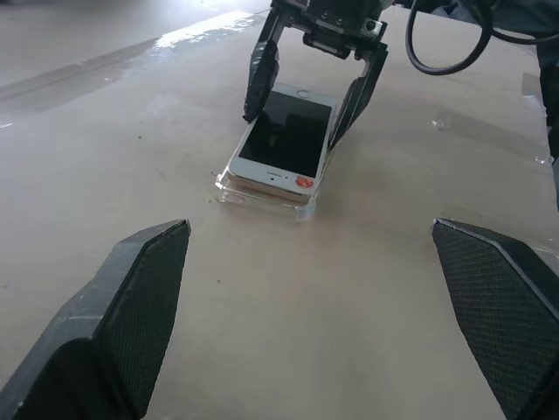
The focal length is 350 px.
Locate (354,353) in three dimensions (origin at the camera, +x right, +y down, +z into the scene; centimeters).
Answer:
(3.0, 5.6, 13.6)

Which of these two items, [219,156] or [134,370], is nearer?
[134,370]

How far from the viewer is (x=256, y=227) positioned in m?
0.184

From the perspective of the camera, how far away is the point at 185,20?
1.384 ft

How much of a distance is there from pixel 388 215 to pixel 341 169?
0.157 feet

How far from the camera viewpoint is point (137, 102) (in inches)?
10.28

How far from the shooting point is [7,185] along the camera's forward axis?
0.595 feet

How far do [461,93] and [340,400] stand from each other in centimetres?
34.0

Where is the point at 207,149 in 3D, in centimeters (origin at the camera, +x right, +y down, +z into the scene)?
(-4.8, -4.1, 22.9)

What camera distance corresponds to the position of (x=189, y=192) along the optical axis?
7.72 inches

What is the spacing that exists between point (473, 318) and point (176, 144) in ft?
0.651

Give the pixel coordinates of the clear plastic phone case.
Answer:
(263, 195)

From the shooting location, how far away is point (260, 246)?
0.174 meters

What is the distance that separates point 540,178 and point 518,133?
0.229 feet

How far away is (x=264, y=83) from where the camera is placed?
240mm

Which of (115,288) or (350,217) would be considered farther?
(350,217)

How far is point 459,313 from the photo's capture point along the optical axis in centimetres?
8.6

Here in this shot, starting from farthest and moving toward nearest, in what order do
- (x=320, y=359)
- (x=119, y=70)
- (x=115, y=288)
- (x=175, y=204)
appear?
(x=119, y=70) > (x=175, y=204) > (x=320, y=359) > (x=115, y=288)
